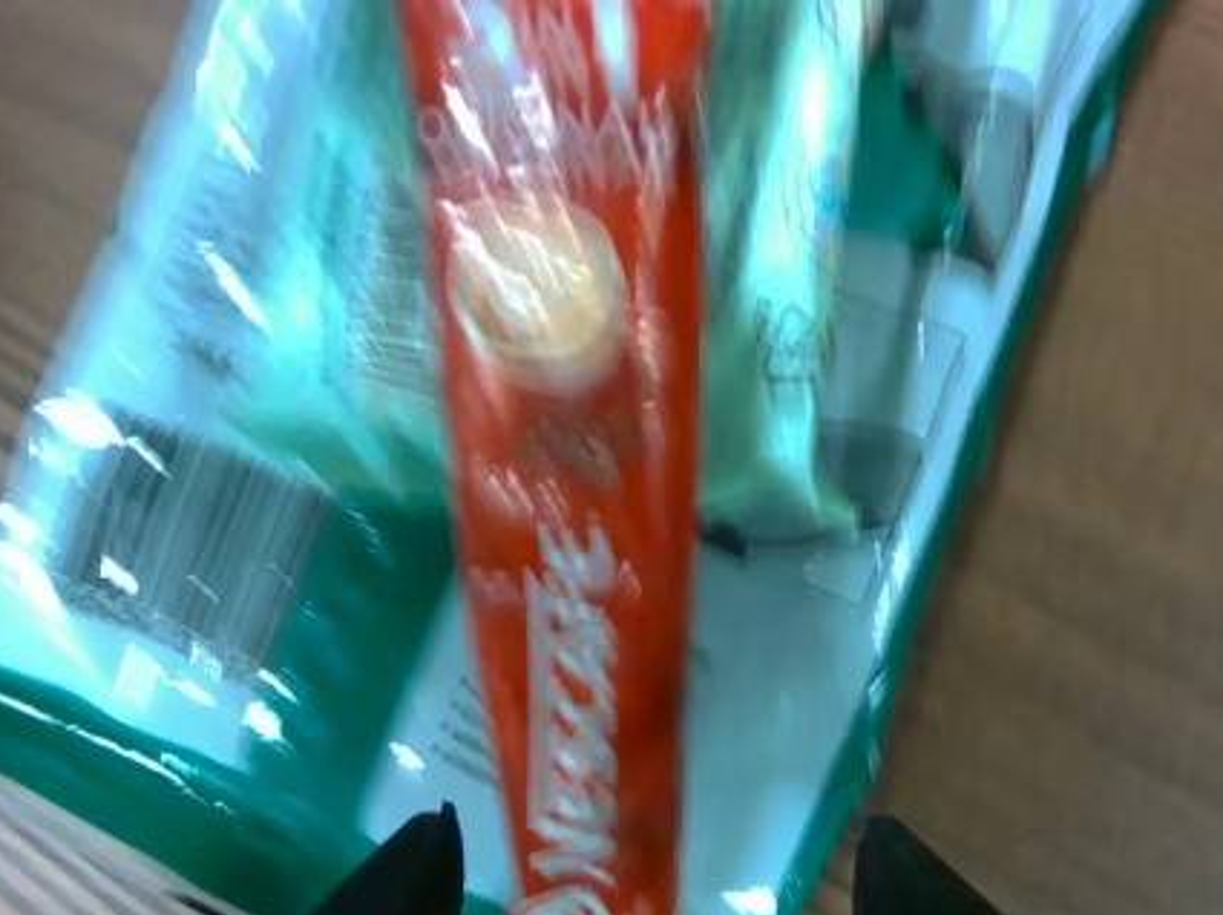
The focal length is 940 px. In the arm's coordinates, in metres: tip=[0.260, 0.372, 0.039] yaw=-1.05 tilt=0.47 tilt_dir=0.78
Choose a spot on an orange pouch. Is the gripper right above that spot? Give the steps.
Orange pouch: at (553, 82)
Where the gripper would land: (678, 797)
Offset right in the image ≈ -0.007 m
Offset up in the image ≈ 0.076 m
Image right, in the arm's axes = (cos(yaw), sin(yaw)) = (cos(-1.05), sin(-1.05)) = (0.498, -0.867)
Image up, in the arm's axes = (-sin(yaw), cos(yaw)) = (0.867, 0.498)
Move = offset right × image right + offset up × image up = -0.007 × (0.498, -0.867) + 0.076 × (0.867, 0.498) = (0.062, 0.044) m
New position = tip + move = (0.260, 0.372) + (0.062, 0.044) = (0.322, 0.416) m
Distance to move = √(0.062² + 0.044²) = 0.076 m
Lined up (within 0.02 m)? 0.076 ≥ 0.02, so no
